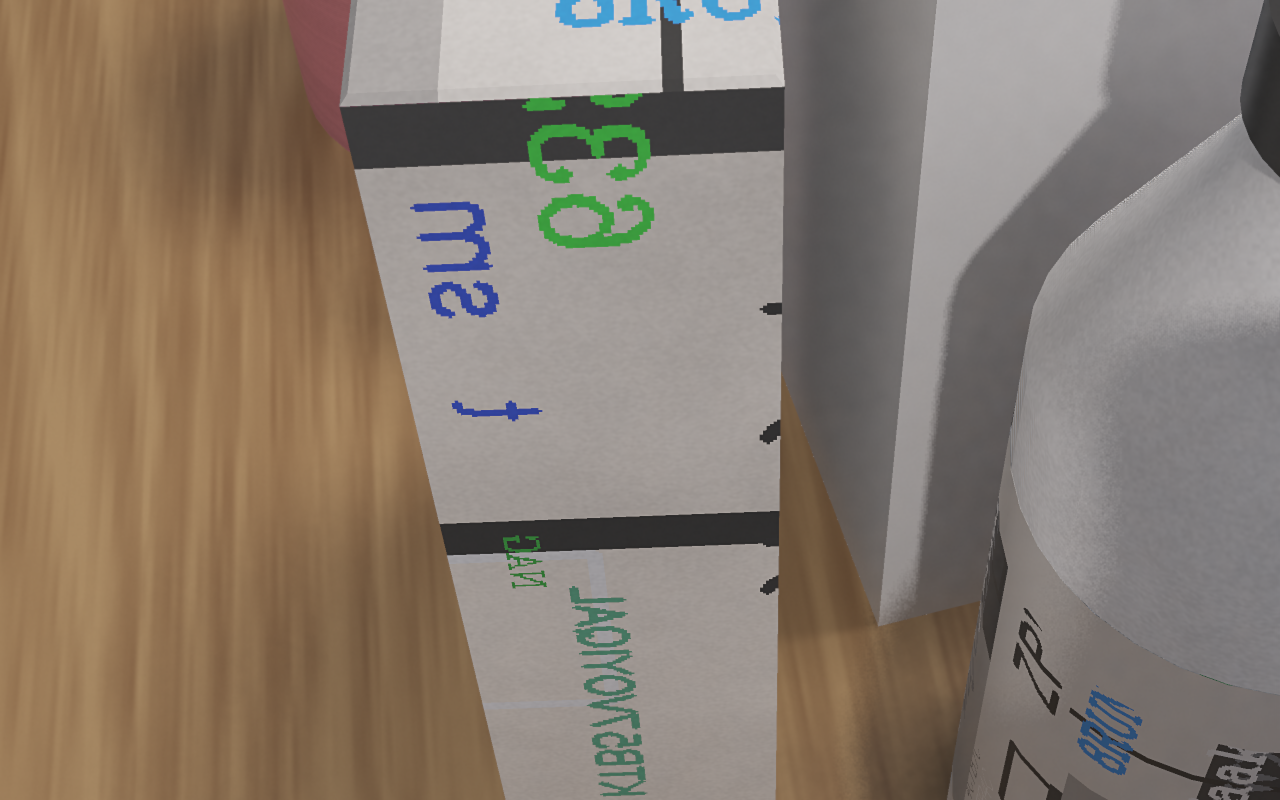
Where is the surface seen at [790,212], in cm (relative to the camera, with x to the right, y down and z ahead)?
(2.5, -3.2, 33.1)

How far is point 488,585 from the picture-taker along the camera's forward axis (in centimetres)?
24.3

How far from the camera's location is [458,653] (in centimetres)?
34.0

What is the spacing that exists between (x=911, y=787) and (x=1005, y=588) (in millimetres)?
88

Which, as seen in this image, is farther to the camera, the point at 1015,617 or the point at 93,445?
the point at 93,445

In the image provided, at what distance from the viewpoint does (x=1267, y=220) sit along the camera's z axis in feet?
0.614

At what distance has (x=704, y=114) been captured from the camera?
0.178 meters

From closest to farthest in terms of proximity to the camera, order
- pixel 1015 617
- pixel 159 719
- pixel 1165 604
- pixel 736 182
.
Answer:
pixel 736 182 < pixel 1165 604 < pixel 1015 617 < pixel 159 719

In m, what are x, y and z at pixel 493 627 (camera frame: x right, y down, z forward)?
(-0.019, 0.029, 0.251)

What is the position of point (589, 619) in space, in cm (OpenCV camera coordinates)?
(-0.6, 2.8, 25.0)

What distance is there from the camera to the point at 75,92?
1.405ft

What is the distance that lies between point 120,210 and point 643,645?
19.9cm

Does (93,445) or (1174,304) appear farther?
(93,445)

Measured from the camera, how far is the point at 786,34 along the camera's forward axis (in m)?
0.304

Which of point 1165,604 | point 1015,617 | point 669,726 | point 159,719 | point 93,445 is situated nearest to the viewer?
point 1165,604

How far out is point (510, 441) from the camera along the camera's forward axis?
21.8 centimetres

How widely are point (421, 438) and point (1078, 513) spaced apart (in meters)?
0.072

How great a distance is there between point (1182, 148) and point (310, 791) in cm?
17.3

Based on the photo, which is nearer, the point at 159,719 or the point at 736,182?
the point at 736,182

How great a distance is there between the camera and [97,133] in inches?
16.55

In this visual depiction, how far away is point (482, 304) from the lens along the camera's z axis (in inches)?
7.84

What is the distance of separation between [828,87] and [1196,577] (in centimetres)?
10.9

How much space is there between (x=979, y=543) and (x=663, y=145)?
161 millimetres
